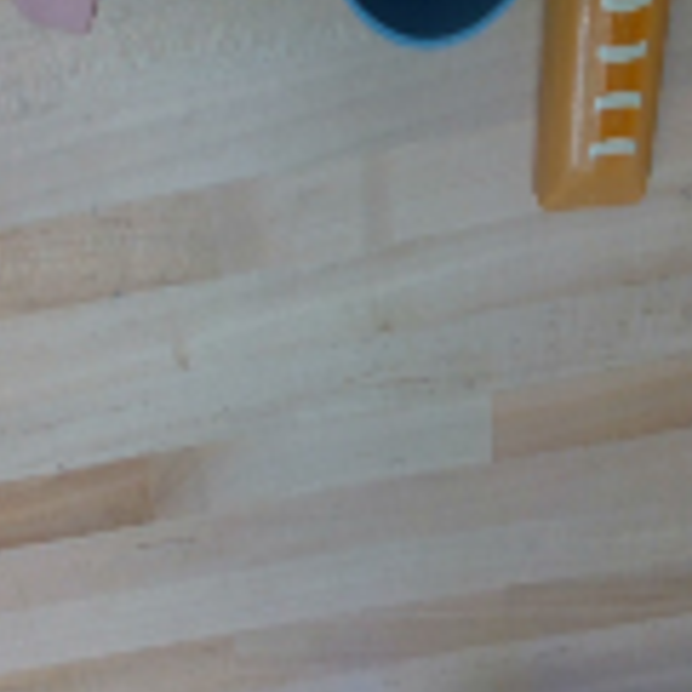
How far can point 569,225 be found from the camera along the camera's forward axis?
346mm

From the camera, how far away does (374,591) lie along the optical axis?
1.416 ft

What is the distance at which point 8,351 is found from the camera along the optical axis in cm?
36.5

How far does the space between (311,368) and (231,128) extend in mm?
103

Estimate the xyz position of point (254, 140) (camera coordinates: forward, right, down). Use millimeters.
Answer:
(327, -42, -71)

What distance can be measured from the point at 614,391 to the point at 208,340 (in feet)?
0.710

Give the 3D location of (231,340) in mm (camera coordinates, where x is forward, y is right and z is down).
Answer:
(365, -59, -2)

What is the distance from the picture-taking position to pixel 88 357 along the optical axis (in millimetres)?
367

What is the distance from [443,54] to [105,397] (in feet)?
0.710

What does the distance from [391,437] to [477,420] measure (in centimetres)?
4.7

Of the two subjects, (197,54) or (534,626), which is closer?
(197,54)

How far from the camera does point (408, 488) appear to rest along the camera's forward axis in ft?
1.323

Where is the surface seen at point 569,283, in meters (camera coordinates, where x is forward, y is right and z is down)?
(0.358, 0.112, -0.024)

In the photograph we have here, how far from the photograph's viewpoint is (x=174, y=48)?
311 mm

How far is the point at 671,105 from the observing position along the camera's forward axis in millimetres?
326

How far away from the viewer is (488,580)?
43.0 cm

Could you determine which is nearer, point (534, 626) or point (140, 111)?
point (140, 111)

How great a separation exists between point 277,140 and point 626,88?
0.496ft

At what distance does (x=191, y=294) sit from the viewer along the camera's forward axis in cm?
35.5

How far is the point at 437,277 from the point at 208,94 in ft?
0.421
